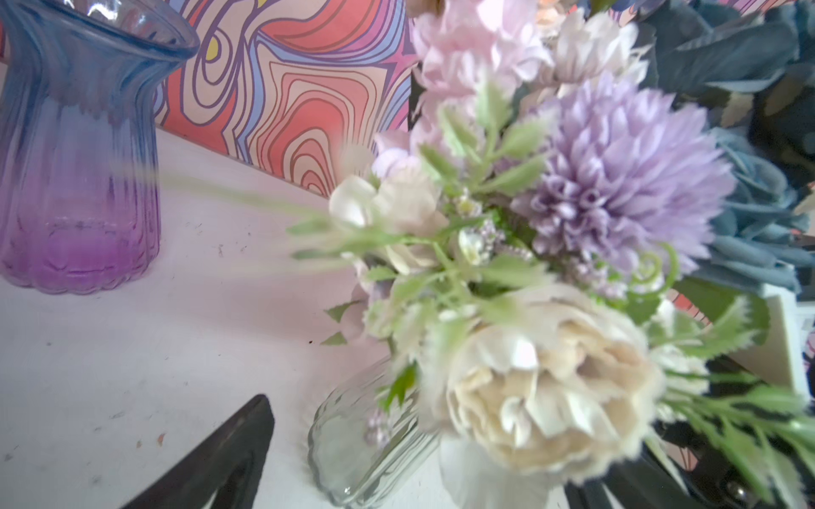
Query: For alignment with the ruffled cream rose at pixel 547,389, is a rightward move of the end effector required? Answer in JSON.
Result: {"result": true}
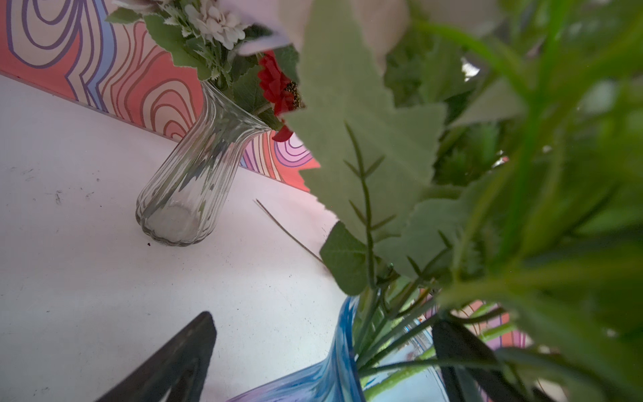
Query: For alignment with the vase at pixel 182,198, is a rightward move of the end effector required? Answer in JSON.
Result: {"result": false}
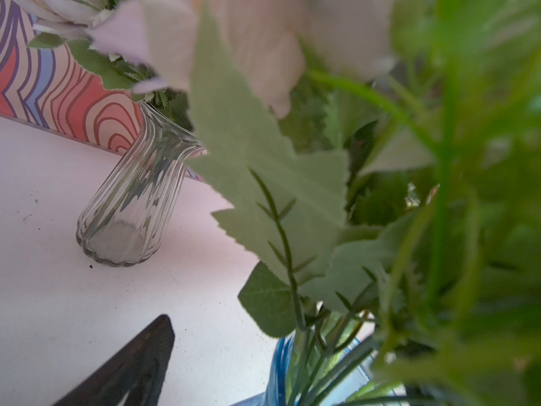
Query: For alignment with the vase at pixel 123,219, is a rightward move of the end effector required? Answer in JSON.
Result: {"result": false}
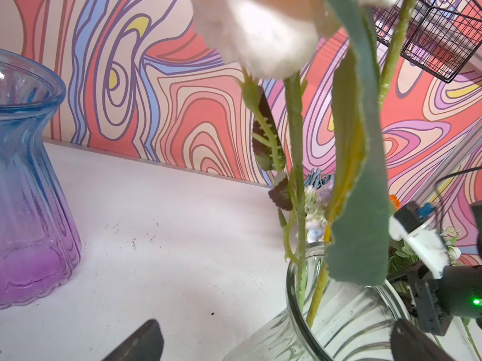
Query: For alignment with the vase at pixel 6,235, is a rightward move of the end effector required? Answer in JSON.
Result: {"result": false}
